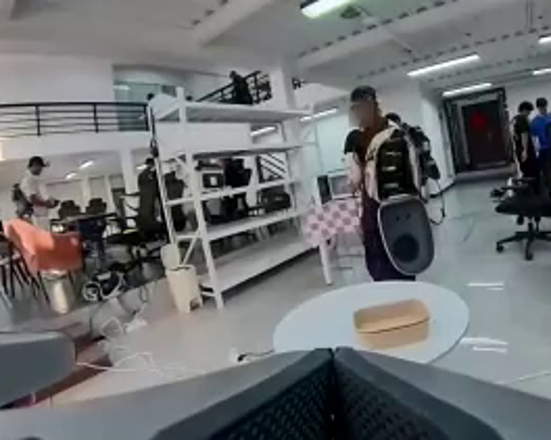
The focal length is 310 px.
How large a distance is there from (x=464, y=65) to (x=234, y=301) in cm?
520.8

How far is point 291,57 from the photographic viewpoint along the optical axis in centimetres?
450.6

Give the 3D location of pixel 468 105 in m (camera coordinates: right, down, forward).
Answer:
(3.460, -2.103, 4.811)

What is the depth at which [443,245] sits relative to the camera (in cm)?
313.6

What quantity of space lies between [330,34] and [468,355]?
4122 mm

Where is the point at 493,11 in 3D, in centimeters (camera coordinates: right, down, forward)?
(281.4, -281.9, 305.4)

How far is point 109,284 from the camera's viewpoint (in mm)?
2842

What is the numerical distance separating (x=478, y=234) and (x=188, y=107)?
3.391 m

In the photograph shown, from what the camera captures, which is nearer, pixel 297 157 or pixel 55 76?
pixel 297 157

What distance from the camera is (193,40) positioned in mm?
3278

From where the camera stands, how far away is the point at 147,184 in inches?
148.42

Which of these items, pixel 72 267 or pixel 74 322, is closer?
pixel 74 322

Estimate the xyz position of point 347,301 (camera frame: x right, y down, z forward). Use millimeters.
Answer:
(211, 247, 916)

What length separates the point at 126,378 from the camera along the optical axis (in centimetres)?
187.0

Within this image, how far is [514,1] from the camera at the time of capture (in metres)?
2.463

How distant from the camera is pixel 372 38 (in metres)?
3.756

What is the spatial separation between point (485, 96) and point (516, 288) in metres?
4.426

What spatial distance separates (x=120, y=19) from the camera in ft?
9.279

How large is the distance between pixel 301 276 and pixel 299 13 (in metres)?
2.965

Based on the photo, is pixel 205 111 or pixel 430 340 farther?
pixel 205 111

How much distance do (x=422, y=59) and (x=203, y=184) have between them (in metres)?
4.377

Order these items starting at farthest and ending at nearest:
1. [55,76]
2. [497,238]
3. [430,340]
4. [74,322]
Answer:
[55,76]
[497,238]
[74,322]
[430,340]

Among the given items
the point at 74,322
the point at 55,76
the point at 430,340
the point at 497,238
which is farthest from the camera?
the point at 55,76
